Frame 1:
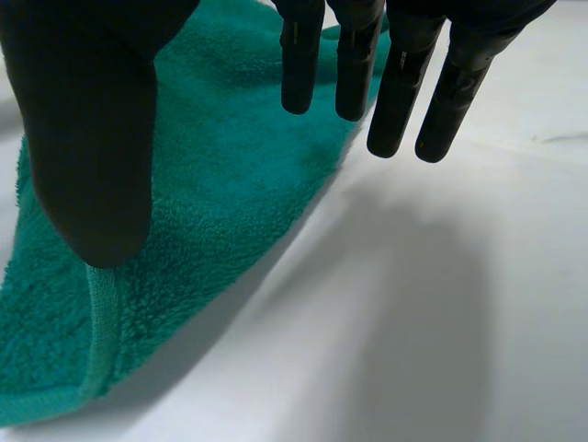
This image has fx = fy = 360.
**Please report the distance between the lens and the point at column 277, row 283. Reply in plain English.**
It's 6.4 inches away.

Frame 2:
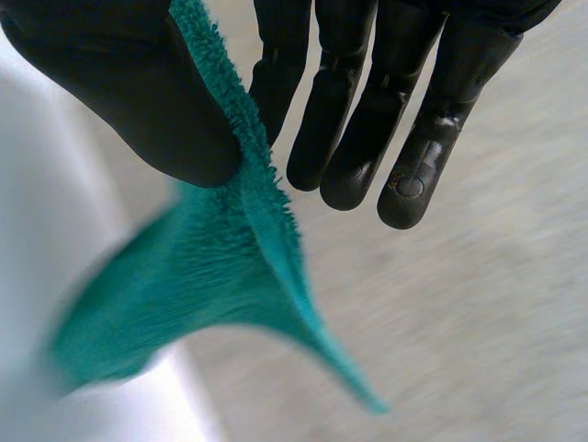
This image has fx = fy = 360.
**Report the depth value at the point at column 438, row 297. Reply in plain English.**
Looks like 22.4 inches.

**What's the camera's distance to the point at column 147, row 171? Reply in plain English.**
Roughly 27.9 inches.

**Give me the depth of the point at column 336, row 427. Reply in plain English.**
22.4 inches, roughly.

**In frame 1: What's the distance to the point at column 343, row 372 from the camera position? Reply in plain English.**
I'd estimate 5.4 inches.

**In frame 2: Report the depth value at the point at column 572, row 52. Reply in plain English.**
Roughly 22.9 inches.

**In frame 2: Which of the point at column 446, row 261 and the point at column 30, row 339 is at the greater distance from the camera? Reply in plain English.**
That would be the point at column 446, row 261.

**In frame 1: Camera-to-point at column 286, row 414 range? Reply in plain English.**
Roughly 5.0 inches from the viewpoint.

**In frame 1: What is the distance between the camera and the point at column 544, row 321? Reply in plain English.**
About 5.5 inches.

